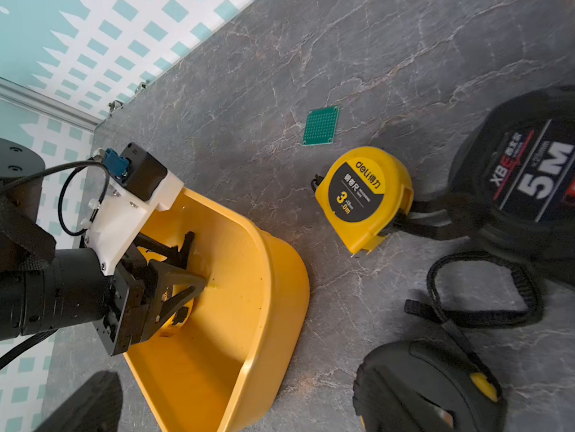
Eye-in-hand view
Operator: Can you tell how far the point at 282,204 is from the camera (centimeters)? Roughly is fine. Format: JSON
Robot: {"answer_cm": 27}
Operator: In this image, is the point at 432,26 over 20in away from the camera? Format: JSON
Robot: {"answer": false}
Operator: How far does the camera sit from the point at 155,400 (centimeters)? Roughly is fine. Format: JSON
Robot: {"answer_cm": 23}
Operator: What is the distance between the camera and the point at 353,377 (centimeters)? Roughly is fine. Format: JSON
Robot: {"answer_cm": 21}
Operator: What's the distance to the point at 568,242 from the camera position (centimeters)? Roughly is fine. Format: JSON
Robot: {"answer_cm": 13}
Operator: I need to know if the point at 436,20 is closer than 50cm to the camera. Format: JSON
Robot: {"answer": true}
